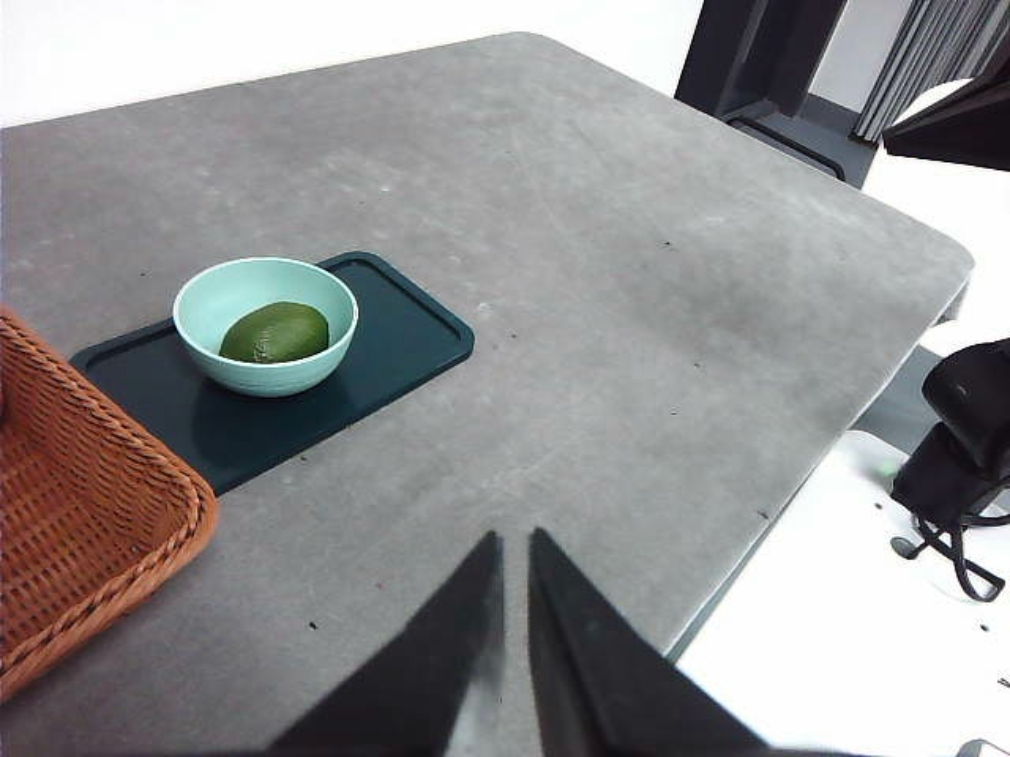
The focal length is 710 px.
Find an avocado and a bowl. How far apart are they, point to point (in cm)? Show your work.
Avocado: at (281, 331), depth ≈ 51.9 cm
Bowl: at (229, 290), depth ≈ 54.3 cm
Offset across the image ≈ 5.7 cm
Depth offset = 54.3 - 51.9 = 2.4 cm
Straight-line distance = √(offset across the image² + depth offset²) = √(5.7² + 2.4²) = 6.2 cm
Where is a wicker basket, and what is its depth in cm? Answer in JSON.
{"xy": [106, 513], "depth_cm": 42.2}
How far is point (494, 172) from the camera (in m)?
0.84
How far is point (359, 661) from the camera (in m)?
0.40
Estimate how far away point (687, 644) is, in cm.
44.5
